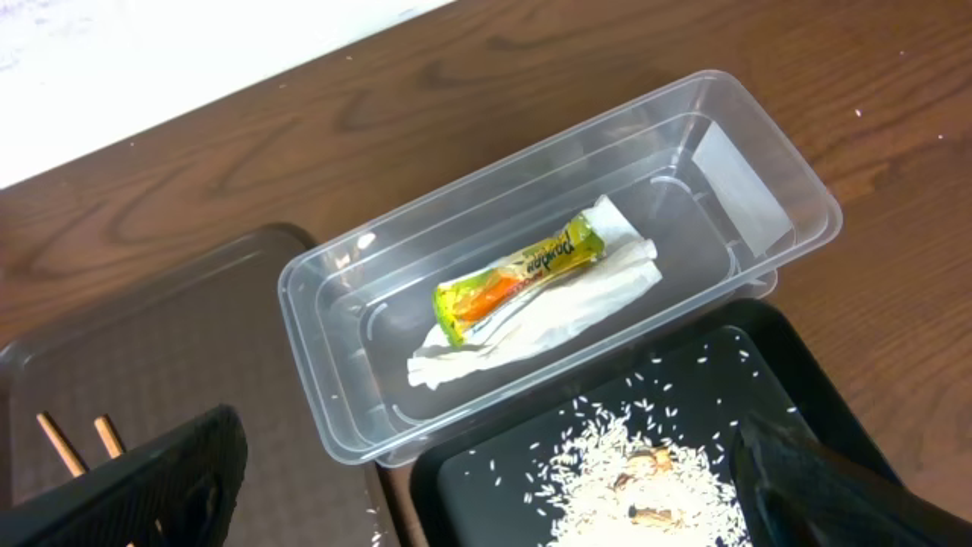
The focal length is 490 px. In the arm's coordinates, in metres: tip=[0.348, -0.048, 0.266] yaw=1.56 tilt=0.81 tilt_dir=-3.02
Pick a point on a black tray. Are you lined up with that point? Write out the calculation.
Black tray: at (764, 382)
Going straight down, the gripper lands at: (538, 461)
Error right in the picture ≈ 0.159 m
Error up in the picture ≈ 0.052 m
Picture right, in the arm's axes = (cos(yaw), sin(yaw)) = (cos(1.56), sin(1.56)) = (0.011, 1.000)
Picture up, in the arm's axes = (-sin(yaw), cos(yaw)) = (-1.000, 0.011)
Move = error right × picture right + error up × picture up = 0.159 × (0.011, 1.000) + 0.052 × (-1.000, 0.011) = (-0.050, 0.160) m
New position = tip + move = (0.348, -0.048) + (-0.050, 0.160) = (0.298, 0.112) m
Distance to move = √((-0.050)² + 0.160²) = 0.168 m
Lined up (within 0.02 m)? 0.168 ≥ 0.02, so no
